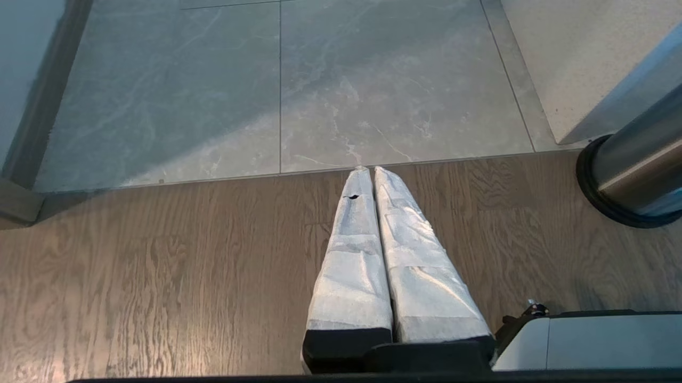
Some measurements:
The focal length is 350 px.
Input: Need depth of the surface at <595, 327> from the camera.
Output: 43.5 cm from the camera.
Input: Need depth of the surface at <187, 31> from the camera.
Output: 104.5 cm from the camera.
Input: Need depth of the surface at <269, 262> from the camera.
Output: 74.2 cm from the camera.
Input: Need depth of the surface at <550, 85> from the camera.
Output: 83.4 cm from the camera.
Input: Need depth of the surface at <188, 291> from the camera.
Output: 72.0 cm from the camera.
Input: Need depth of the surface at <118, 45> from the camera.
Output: 102.7 cm from the camera.
